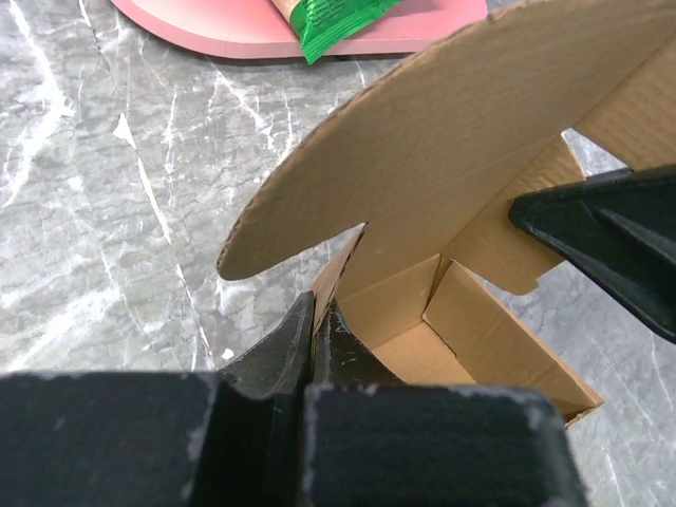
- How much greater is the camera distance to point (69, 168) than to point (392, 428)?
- roughly 0.214 metres
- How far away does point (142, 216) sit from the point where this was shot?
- roughly 0.248 metres
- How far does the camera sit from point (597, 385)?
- roughly 0.319 metres
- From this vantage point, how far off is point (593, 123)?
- roughly 0.142 metres
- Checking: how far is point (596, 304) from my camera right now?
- roughly 0.356 metres
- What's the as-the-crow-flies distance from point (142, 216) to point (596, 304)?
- roughly 0.366 metres
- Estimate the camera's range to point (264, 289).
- roughly 0.256 metres
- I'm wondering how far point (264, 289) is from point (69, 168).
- roughly 0.137 metres
